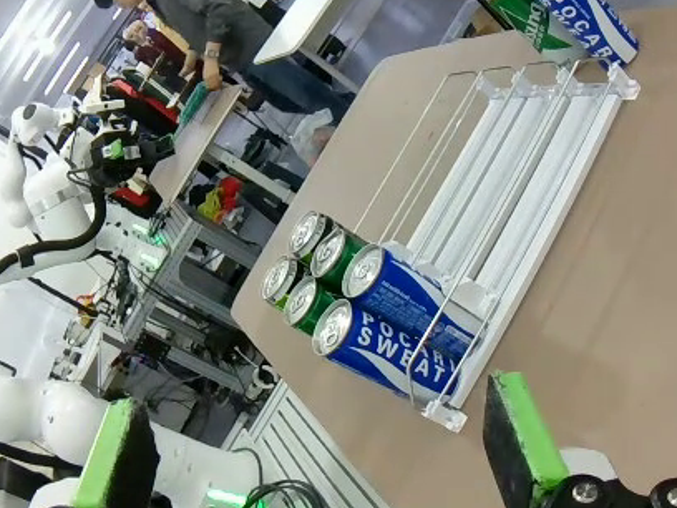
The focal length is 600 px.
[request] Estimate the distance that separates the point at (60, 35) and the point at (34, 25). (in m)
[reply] 0.269 meters.
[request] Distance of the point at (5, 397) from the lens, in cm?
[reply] 80.8 centimeters.
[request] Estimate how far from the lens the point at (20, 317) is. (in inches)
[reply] 99.8 inches.
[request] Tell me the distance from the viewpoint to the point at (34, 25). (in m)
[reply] 3.995 meters.
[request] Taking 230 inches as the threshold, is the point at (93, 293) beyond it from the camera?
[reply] Nope.
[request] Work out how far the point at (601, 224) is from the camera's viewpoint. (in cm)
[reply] 49.7 centimeters.
